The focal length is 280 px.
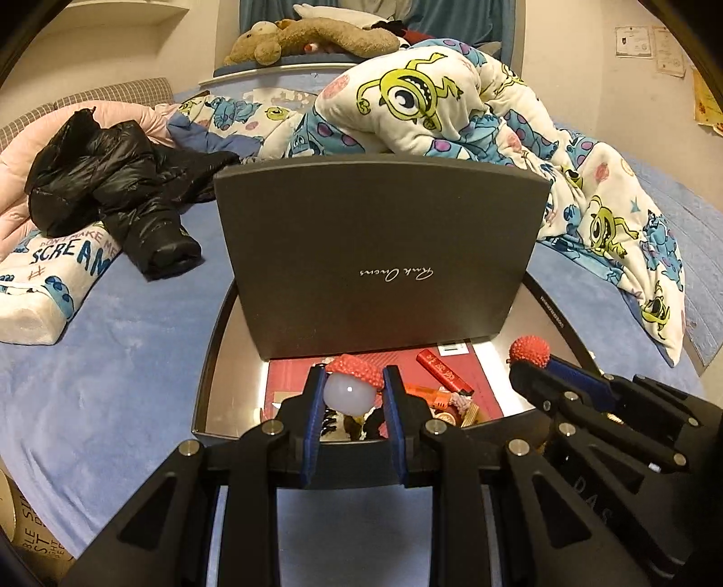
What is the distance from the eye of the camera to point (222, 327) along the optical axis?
8.12 inches

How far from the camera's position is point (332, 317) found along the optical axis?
0.280m

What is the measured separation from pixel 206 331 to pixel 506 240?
14.92 inches

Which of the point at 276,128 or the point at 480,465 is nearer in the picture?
the point at 480,465

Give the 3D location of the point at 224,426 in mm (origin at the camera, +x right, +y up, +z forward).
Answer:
(-96, -92, 176)

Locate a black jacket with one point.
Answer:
[113,180]

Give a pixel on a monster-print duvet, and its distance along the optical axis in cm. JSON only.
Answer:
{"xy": [452, 104], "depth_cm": 46.0}

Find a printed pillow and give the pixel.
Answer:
[49, 280]

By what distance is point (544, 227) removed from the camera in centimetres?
59.2

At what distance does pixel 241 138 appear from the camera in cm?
94.4

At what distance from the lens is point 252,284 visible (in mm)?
244

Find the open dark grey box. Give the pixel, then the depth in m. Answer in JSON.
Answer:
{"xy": [206, 384], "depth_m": 0.161}

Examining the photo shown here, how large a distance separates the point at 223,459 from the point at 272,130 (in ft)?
3.965

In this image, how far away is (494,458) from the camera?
2.54 inches

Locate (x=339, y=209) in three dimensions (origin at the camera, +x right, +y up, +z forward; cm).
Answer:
(-1.1, 7.3, 20.9)

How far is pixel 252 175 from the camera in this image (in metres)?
0.184

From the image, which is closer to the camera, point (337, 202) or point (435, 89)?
point (337, 202)

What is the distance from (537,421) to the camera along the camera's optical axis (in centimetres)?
15.4

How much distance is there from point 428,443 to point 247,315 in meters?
0.237

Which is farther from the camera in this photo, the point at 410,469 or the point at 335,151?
the point at 335,151

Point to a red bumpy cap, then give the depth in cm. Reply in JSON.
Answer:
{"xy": [355, 369], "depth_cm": 11.0}

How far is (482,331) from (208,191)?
82.8 cm
